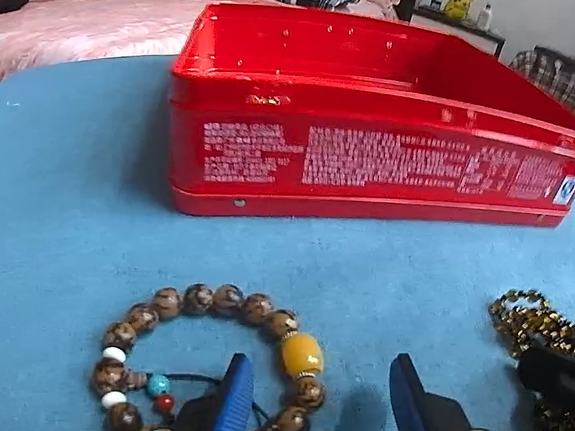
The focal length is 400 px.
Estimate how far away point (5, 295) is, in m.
0.126
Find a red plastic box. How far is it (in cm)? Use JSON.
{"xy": [303, 111], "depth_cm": 15.0}
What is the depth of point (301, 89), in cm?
14.3
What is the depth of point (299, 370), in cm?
12.3
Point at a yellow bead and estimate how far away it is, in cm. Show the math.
Location: (303, 354)
Opposite edges: (281, 357), (321, 350)
Size in the image = √((321 - 281)² + (357 - 350)²) = 41 px
Actual size ≈ 1.3 cm
Distance = focal length · actual size / size in the image = 400 · 1.3 / 41 = 12.7 cm
